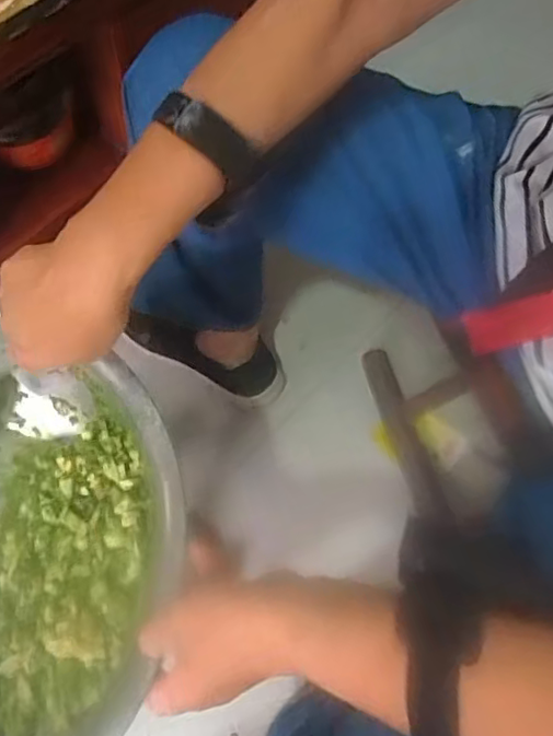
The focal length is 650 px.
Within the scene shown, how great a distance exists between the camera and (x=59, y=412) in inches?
21.31

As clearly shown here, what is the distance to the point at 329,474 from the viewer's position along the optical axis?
0.857 meters

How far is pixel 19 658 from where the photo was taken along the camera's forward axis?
462mm

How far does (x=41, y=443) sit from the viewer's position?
1.780ft

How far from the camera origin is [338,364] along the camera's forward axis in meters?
0.904

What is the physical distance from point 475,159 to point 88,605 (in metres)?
0.424

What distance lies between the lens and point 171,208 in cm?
34.3

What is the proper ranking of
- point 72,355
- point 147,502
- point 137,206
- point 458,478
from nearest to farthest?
point 137,206 < point 72,355 < point 147,502 < point 458,478

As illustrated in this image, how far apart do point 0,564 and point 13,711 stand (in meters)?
0.091

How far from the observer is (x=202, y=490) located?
0.839 m

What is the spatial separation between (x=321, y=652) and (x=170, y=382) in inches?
22.07

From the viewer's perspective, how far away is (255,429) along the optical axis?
877mm

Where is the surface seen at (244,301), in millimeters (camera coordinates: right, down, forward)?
(-35, -73, 697)

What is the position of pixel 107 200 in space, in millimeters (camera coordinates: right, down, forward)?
(-92, -91, 338)

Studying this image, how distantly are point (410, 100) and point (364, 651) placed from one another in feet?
1.269

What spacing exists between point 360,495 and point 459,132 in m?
0.480

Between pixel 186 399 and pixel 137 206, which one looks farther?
pixel 186 399

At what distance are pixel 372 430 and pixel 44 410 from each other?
0.455 metres

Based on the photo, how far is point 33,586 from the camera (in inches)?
18.95

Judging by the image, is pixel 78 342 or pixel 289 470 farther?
pixel 289 470

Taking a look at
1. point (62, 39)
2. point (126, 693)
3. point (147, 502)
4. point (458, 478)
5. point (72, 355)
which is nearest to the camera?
point (72, 355)

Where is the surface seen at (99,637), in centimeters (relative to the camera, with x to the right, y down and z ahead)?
(-11.9, 17.4, 46.2)

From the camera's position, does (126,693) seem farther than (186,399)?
No
